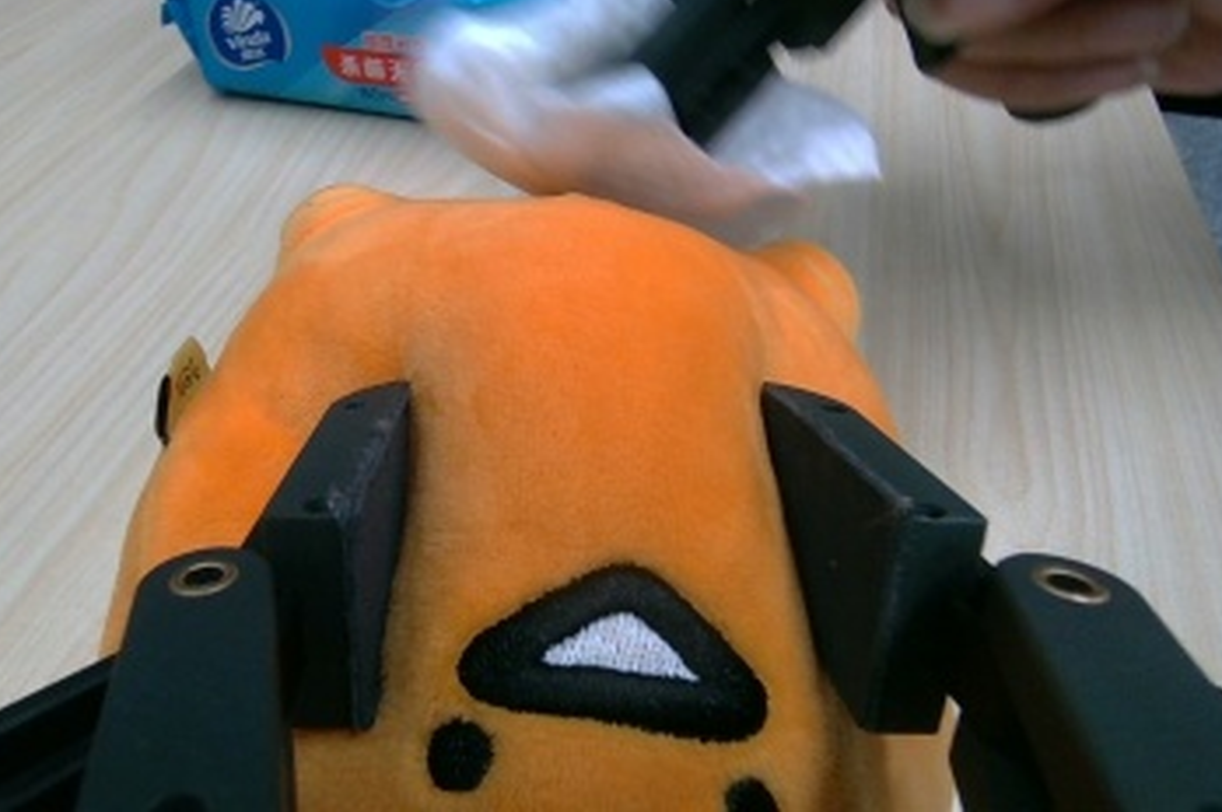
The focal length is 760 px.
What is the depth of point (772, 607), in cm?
8.1
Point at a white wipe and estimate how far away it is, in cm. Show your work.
Position in the image: (530, 92)
Opposite edges: (424, 42), (873, 152)
Apparent span = √((873 − 424)² + (152 − 42)²) = 462 px
True span ≈ 7.6 cm
Distance from the camera = focal length × true span / apparent span = 760 × 7.6 / 462 = 12.5 cm
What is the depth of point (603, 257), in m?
0.097
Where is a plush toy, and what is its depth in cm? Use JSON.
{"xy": [582, 334], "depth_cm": 9.1}
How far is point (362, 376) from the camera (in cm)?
10.0
